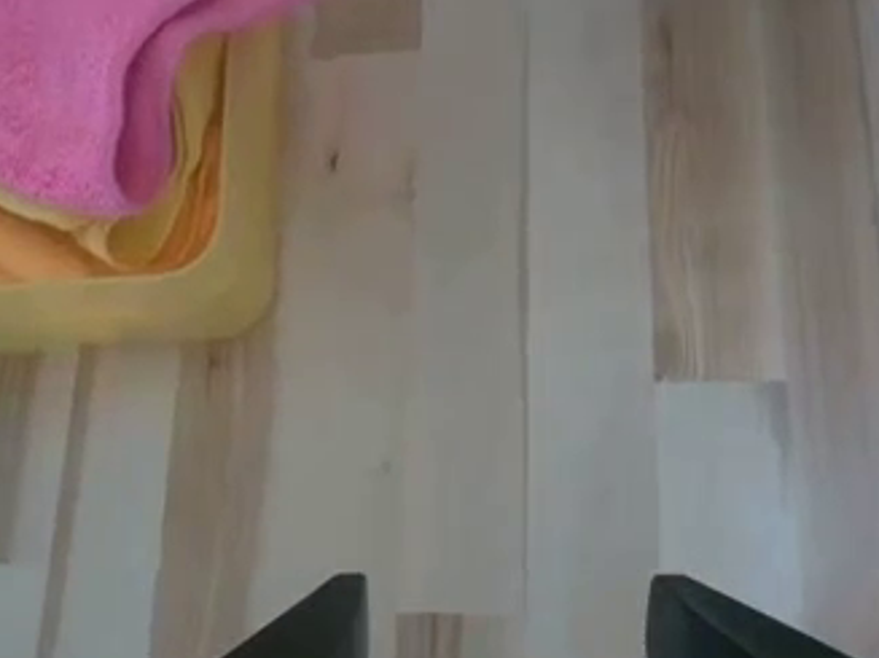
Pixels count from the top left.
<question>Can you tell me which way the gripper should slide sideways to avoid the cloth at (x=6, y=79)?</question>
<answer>right</answer>
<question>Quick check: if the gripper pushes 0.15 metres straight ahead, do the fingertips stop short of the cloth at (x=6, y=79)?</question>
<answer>yep</answer>
